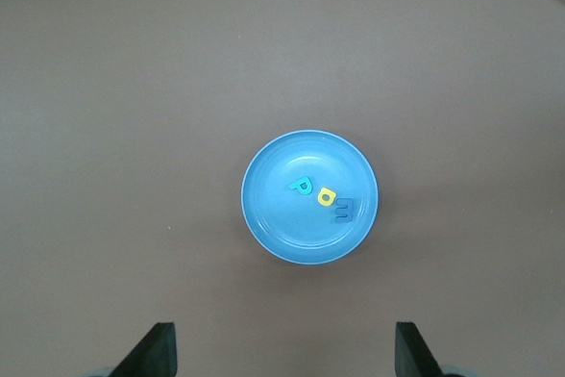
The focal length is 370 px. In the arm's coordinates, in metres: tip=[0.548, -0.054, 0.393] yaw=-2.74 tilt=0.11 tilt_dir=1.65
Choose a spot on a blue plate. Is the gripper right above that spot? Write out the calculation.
Blue plate: pixel (310, 188)
Where the gripper would land: (312, 181)
Error right in the image ≈ -0.003 m
Error up in the image ≈ -0.009 m
Image right, in the arm's axes = (cos(yaw), sin(yaw)) = (cos(-2.74), sin(-2.74)) = (-0.920, -0.391)
Image up, in the arm's axes = (-sin(yaw), cos(yaw)) = (0.391, -0.920)
Move = error right × image right + error up × image up = -0.003 × (-0.920, -0.391) + (-0.009) × (0.391, -0.920) = (-0.001, 0.009) m
Goal = tip + move = (0.548, -0.054) + (-0.001, 0.009) = (0.547, -0.045) m
Length of the move = √((-0.001)² + 0.009²) = 0.009 m
Lined up (within 0.02 m)? 0.009 < 0.02, so yes
